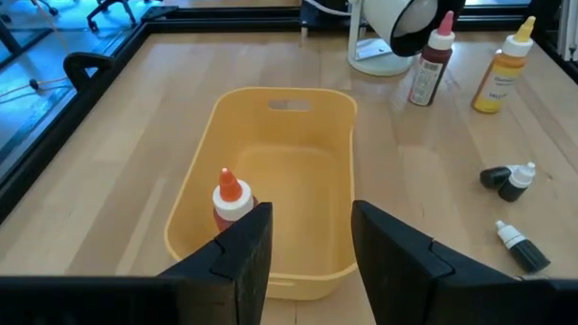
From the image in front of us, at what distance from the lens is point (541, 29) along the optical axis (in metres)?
0.569

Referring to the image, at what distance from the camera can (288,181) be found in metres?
0.357

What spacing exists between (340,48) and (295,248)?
40.3 cm

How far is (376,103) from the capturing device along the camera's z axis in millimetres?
448

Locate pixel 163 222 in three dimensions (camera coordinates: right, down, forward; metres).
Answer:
(-0.133, 0.063, 0.325)

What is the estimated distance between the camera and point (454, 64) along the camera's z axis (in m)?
0.512

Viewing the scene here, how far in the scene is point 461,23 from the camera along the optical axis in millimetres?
587

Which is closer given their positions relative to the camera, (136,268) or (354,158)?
(136,268)

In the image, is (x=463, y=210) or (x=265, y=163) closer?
(x=463, y=210)

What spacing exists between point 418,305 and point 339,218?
0.258 m

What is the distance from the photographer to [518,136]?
39.4cm

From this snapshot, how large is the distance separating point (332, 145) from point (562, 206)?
0.807 ft

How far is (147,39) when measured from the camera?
0.619 m

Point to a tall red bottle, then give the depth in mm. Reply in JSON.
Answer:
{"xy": [432, 58], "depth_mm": 392}

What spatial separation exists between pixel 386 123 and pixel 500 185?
15.1 centimetres

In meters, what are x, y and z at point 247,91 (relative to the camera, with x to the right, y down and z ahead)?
(-0.046, -0.078, 0.341)

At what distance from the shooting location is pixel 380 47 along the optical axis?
1.733ft

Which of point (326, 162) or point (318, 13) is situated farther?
point (318, 13)
